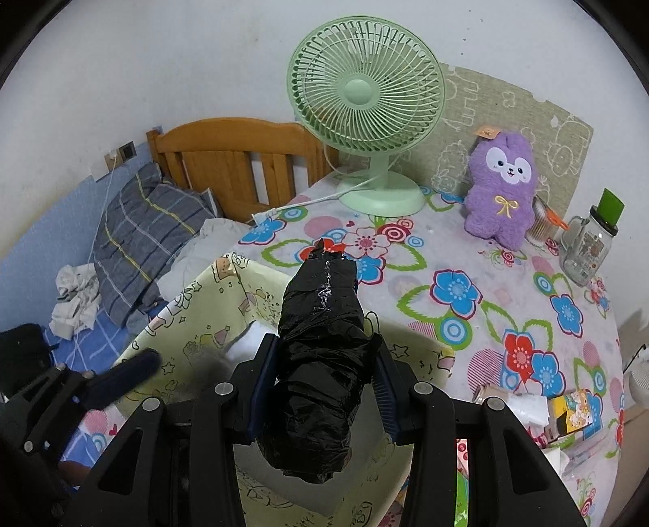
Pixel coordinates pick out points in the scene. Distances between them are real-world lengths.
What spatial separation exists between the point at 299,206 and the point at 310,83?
8.80 inches

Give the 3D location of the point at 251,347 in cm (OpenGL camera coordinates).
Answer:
(-7.4, -7.2, -24.5)

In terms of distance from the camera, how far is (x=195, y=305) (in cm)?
19.0

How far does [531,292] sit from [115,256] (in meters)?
1.129

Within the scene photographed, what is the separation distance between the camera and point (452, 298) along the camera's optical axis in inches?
11.26

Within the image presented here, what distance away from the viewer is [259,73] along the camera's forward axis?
481 millimetres

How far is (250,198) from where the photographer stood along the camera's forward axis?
2.620 ft

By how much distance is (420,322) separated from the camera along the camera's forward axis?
265 millimetres

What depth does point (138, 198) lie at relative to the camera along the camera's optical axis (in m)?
0.783

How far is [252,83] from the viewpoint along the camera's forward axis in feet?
1.671

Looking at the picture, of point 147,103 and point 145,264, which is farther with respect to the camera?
point 147,103

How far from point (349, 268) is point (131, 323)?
795mm

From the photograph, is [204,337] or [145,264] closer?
[204,337]

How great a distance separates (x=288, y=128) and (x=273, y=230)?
0.324 metres

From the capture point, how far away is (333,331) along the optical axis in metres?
0.104

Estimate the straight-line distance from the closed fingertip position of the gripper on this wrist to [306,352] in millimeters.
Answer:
31

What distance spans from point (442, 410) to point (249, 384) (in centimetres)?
6.6

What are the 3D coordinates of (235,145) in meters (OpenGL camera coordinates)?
(-0.263, 0.403, -0.652)

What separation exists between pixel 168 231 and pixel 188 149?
34.6cm

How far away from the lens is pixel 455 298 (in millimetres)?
286

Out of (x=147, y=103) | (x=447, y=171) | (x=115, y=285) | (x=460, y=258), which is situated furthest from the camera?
(x=147, y=103)

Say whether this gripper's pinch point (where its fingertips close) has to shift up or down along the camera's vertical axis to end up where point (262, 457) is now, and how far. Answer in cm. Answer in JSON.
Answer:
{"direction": "down", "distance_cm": 11.7}

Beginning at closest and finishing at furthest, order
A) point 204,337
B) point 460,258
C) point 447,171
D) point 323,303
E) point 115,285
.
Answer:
point 323,303 < point 204,337 < point 460,258 < point 447,171 < point 115,285

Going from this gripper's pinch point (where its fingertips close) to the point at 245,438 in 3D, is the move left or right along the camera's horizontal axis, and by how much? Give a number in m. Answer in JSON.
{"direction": "left", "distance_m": 0.025}

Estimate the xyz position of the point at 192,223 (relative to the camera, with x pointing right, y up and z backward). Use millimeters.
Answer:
(-437, 183, -749)

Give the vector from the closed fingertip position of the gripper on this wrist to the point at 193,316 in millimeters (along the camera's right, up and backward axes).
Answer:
(-110, 4, -60)
